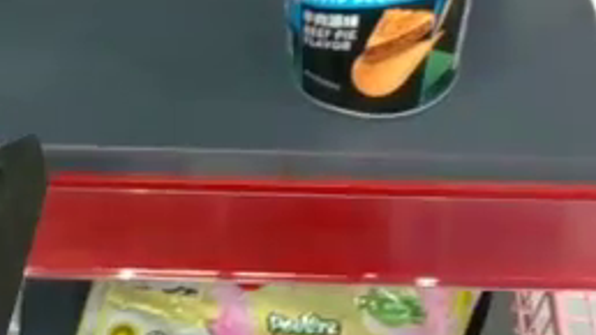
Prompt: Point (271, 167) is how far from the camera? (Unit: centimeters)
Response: ~26.6 centimeters

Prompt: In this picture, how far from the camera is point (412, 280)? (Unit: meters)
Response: ~0.276 meters

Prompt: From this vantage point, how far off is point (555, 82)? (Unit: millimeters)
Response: ~290 millimeters

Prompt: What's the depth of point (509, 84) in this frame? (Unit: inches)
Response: ~11.4 inches

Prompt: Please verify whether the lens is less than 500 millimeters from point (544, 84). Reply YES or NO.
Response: YES

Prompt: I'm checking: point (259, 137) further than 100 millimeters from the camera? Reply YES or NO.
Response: YES

